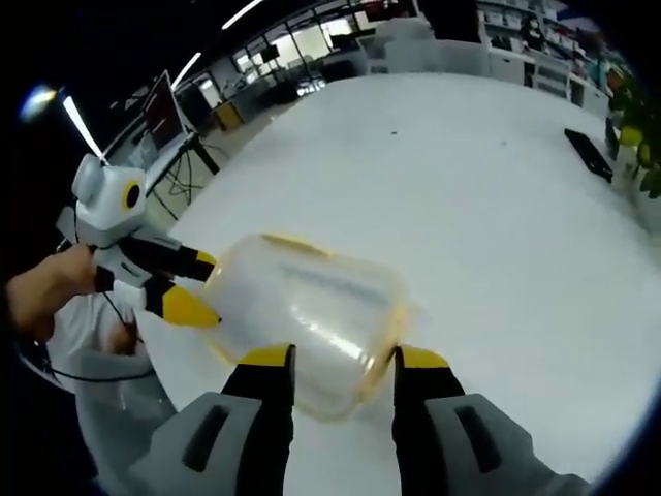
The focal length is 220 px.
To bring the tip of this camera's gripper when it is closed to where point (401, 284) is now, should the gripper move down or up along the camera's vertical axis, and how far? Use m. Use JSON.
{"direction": "up", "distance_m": 0.023}

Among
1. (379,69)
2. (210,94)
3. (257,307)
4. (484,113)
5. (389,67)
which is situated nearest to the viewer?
(257,307)

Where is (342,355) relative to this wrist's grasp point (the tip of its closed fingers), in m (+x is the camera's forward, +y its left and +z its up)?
(0.030, 0.009, -0.027)

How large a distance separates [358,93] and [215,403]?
0.788 m

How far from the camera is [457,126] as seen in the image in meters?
0.325

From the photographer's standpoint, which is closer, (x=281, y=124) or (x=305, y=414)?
(x=305, y=414)

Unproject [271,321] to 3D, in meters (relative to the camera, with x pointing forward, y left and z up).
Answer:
(0.186, 0.062, -0.065)

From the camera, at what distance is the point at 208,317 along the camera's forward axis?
0.145 meters

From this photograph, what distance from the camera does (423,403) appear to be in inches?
2.13

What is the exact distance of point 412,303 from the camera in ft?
0.621

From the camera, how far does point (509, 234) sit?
0.188m

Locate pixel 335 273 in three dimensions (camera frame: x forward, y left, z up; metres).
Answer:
(0.203, 0.003, -0.021)

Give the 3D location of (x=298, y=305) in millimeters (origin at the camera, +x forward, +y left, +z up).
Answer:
(187, 35, -48)

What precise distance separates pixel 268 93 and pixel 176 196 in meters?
4.382

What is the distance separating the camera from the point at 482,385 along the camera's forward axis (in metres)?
0.126

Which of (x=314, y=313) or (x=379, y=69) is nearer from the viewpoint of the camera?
(x=314, y=313)

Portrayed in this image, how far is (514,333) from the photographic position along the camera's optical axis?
0.137 metres

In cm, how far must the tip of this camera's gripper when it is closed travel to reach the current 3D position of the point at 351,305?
5.5

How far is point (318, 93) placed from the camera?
747 millimetres

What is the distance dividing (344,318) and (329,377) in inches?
2.00

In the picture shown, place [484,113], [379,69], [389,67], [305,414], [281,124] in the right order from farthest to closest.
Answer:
[379,69] → [389,67] → [281,124] → [484,113] → [305,414]

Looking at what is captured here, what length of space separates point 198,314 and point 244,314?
6.4cm

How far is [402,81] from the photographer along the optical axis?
584mm

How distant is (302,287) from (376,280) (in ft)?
0.224

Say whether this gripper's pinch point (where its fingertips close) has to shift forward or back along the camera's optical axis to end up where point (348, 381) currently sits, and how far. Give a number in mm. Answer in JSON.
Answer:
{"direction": "forward", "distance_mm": 20}

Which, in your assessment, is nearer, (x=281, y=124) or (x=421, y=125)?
(x=421, y=125)

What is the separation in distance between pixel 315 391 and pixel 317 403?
1.2 cm
